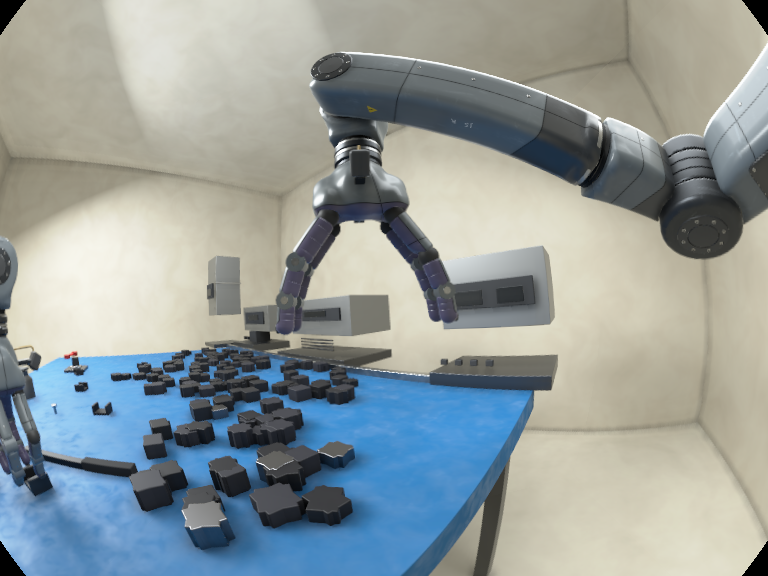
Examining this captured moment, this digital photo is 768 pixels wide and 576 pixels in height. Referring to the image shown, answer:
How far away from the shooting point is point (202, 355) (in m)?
1.36

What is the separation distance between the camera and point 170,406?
0.55 meters

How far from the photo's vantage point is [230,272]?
6.718 feet

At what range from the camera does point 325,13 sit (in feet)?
3.40

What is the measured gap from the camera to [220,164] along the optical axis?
2562 millimetres

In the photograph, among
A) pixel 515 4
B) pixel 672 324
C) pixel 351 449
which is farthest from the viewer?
pixel 672 324

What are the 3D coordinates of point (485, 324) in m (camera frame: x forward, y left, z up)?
(0.781, -0.302, -0.109)

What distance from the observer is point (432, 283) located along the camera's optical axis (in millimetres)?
292

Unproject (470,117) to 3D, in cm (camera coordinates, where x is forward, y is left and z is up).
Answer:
(20.8, -7.8, 15.3)

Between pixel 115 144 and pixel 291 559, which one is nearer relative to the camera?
pixel 291 559

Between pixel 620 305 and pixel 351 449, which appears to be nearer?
pixel 351 449

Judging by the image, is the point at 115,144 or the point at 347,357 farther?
the point at 115,144

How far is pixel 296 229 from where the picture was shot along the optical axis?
344.3 cm

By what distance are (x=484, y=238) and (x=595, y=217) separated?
2.744 ft

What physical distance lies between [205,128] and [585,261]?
3.26 meters

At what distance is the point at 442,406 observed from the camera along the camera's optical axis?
599 millimetres

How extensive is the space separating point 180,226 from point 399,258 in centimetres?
254.4

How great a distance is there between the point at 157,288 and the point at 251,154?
5.879 ft

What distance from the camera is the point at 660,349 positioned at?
109.8 cm

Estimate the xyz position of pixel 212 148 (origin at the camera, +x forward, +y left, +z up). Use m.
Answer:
(2.225, 1.771, 1.440)

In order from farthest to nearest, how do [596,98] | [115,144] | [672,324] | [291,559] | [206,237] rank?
[206,237] > [115,144] > [596,98] > [672,324] > [291,559]

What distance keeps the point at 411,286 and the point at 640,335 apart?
5.964 feet

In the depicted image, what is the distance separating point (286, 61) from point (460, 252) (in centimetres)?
193.3
